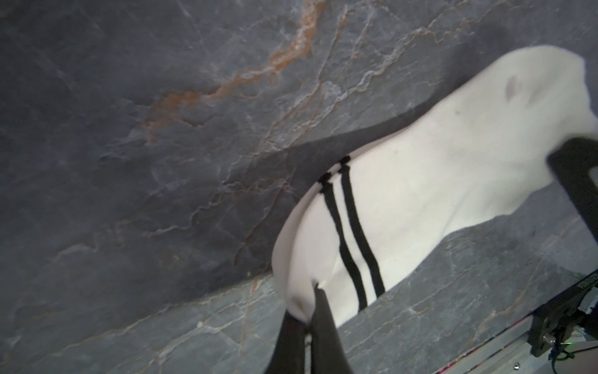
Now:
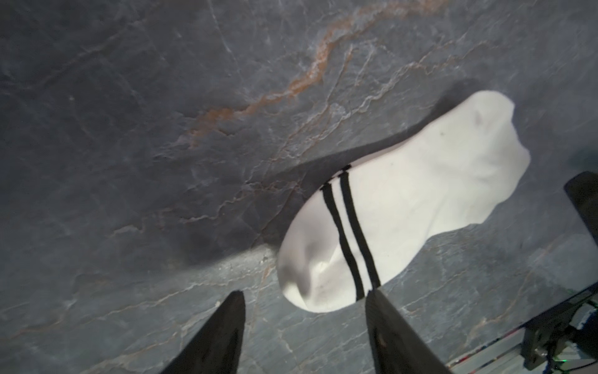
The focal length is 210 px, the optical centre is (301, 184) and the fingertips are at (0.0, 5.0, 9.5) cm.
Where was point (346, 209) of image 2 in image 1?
[347, 211]
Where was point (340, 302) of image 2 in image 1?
[341, 319]
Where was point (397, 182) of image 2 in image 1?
[403, 173]
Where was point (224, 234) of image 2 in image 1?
[200, 246]
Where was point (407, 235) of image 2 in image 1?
[418, 235]
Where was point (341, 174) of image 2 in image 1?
[341, 168]
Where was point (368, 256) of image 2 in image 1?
[372, 262]
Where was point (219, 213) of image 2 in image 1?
[192, 222]
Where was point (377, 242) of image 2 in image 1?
[381, 244]
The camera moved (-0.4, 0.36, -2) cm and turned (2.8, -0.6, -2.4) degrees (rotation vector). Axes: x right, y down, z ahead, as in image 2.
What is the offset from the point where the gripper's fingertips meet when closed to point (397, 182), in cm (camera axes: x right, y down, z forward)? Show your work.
Match in image 1: (403, 173)
Lens distortion: small
Without the rotation = (403, 173) rotated by (-2.8, 0.6, 2.4) degrees = (406, 188)
Disparity in x = 406 − 397 = 9 px, too small to triangulate
Estimated depth ≈ 13.3 cm
Right of the camera = (x − centre x) × depth ÷ focal length = (397 − 301) × 13.3 ÷ 210 = 6.1 cm
Down from the camera = (y − centre y) × depth ÷ focal length = (182 − 184) × 13.3 ÷ 210 = -0.1 cm
From the fingertips = (right, down, depth) − fingertips = (6.1, -0.1, 13.3) − (0.0, 5.0, 9.5) = (6.1, -5.1, 3.8) cm
Between the fingers? no
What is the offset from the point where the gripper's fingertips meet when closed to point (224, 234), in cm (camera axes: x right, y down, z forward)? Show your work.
Match in image 1: (200, 246)
Lens distortion: small
Without the rotation = (200, 246) rotated by (-2.8, 0.6, 2.4) degrees = (198, 253)
Disparity in x = 198 − 224 = -26 px
Pixels from centre = 198 − 301 = -103 px
Depth = (focal length × move right − pixels from centre × move ahead) ÷ disparity = (210 × (-0.4) − (-103) × (-2)) ÷ (-26) = (-84 − 206) ÷ (-26) = -290 ÷ (-26) = 11.2 cm
Right of the camera ≈ -4.1 cm
Down from the camera ≈ 2.5 cm
From the fingertips = (right, down, depth) − fingertips = (-4.1, 2.5, 11.2) − (0.0, 5.0, 9.5) = (-4.1, -2.5, 1.7) cm
Between the fingers? no
